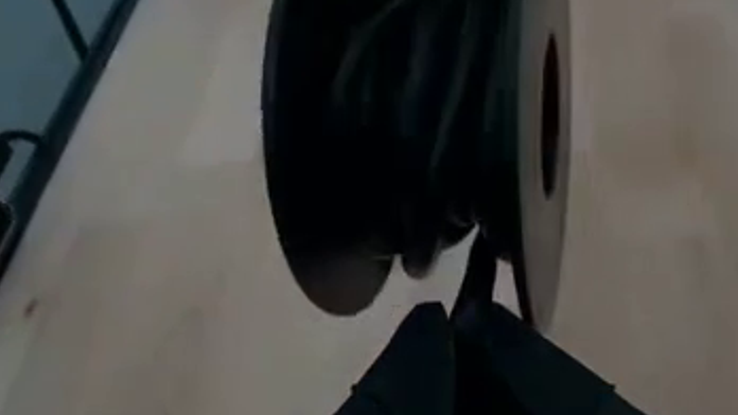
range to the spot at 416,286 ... 29cm
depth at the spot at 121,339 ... 31cm
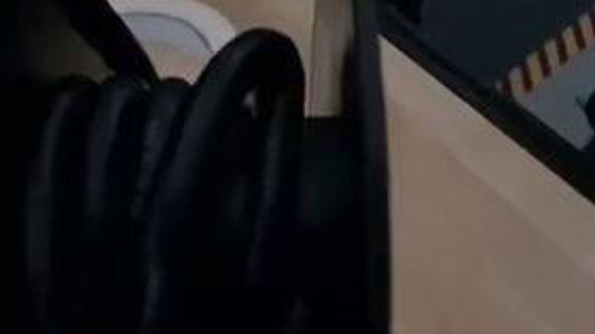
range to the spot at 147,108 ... 9cm
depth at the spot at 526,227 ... 31cm
